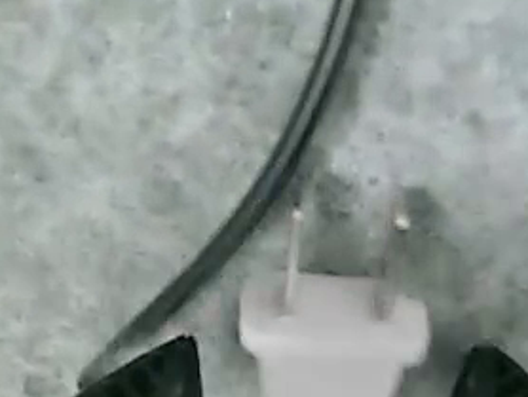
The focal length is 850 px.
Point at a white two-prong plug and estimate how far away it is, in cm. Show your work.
Position in the image: (333, 342)
Endpoints: (261, 372), (428, 336)
Size in the image = √((428 − 261)² + (372 − 336)²) = 171 px
True size ≈ 2.2 cm
Depth = focal length × true size / size in the image = 850 × 2.2 / 171 = 10.9 cm
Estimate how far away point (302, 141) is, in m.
0.11
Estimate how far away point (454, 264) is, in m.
0.12
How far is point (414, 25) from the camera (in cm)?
9.9
